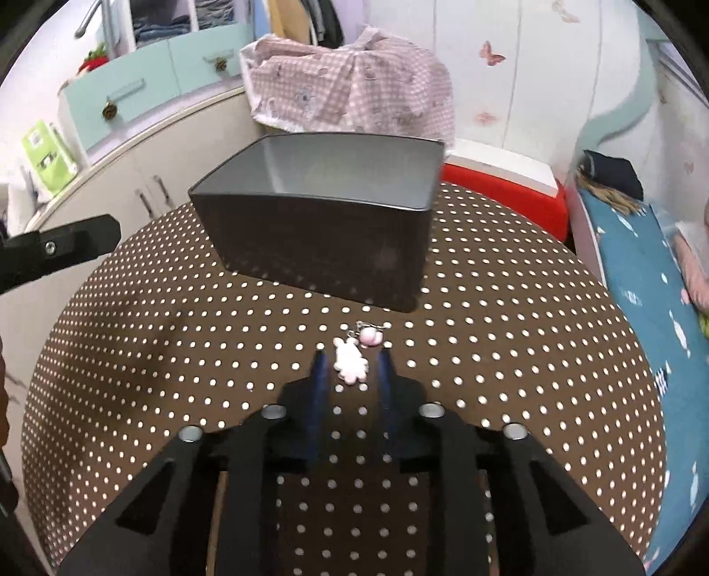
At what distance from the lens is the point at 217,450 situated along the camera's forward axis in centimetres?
6.2

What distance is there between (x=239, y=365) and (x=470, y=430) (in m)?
0.12

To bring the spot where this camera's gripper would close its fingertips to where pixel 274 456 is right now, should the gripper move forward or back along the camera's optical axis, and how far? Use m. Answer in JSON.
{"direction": "back", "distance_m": 0.066}

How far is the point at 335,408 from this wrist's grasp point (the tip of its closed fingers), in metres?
0.02

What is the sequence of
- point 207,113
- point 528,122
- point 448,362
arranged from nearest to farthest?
point 448,362
point 207,113
point 528,122

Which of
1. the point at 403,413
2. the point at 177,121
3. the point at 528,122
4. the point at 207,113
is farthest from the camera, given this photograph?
the point at 528,122

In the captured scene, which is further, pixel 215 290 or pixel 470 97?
pixel 470 97

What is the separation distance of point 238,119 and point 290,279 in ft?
3.06

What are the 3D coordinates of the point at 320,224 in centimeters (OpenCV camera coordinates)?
(-1.4, -3.4, 12.6)

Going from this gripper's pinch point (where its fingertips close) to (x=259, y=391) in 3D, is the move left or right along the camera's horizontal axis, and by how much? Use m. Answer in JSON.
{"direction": "left", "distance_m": 0.048}

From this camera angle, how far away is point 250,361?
144 millimetres

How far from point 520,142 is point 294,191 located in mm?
1471

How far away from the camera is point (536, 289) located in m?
0.16

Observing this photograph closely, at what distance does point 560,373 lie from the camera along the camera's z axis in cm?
11.9

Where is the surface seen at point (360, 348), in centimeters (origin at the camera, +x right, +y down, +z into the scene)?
(0.6, 2.8, 14.4)

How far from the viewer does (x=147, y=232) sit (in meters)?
0.25

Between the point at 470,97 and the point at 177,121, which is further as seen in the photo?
the point at 470,97

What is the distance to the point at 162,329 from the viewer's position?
0.532 ft

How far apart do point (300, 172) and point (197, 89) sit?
3.231 feet

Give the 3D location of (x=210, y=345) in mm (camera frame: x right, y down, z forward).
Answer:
(-86, 31, 152)

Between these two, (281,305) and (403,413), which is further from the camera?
(281,305)

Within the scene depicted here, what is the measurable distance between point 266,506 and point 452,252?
18.6 cm

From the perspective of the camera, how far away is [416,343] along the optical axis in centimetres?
14.4

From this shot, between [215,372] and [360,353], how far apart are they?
8.4 centimetres

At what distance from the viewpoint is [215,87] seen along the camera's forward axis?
702 millimetres

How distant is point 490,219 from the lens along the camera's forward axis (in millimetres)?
208

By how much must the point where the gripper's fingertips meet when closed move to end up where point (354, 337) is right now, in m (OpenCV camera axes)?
(0.002, -0.013, 0.019)
